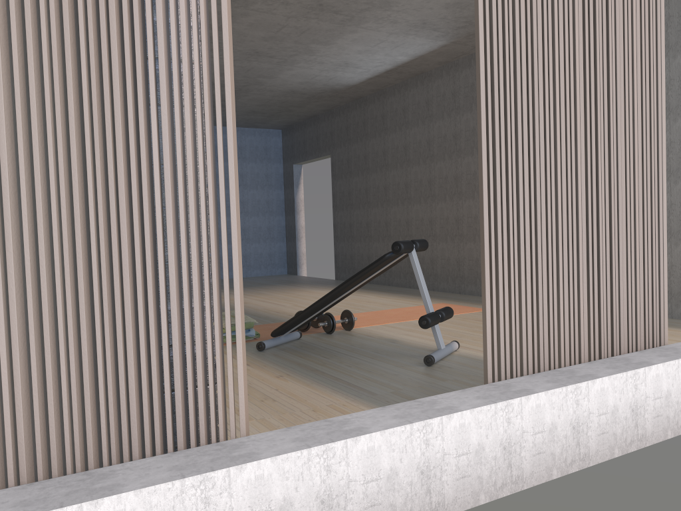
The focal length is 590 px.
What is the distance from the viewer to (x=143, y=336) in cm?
154

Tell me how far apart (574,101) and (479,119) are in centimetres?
51

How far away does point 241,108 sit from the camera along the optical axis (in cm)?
917

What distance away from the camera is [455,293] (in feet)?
23.5

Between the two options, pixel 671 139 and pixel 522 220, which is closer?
pixel 522 220

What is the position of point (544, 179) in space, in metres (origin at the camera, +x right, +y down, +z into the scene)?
(0.78, -0.29, 2.27)

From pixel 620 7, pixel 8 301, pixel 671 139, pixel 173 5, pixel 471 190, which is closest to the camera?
pixel 8 301

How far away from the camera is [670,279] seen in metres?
4.84

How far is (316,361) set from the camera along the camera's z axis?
3.74m

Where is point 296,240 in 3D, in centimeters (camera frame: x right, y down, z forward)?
(-81, -28, 1097)

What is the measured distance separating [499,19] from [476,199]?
4728mm

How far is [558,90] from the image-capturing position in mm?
2291

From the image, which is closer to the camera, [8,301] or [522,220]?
[8,301]

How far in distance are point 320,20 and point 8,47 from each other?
445 cm

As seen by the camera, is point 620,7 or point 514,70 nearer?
point 514,70

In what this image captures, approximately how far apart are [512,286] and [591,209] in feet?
1.82

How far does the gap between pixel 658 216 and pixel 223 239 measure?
2.03m

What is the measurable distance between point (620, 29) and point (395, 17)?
3.29 m

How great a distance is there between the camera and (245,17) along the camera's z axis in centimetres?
531

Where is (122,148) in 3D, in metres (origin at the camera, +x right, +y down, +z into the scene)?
(-0.55, -0.27, 1.50)

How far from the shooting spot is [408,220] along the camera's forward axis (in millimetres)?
7919

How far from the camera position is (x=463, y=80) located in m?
6.84

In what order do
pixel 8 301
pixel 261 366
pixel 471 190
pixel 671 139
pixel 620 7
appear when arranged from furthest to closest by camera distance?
pixel 471 190
pixel 671 139
pixel 261 366
pixel 620 7
pixel 8 301
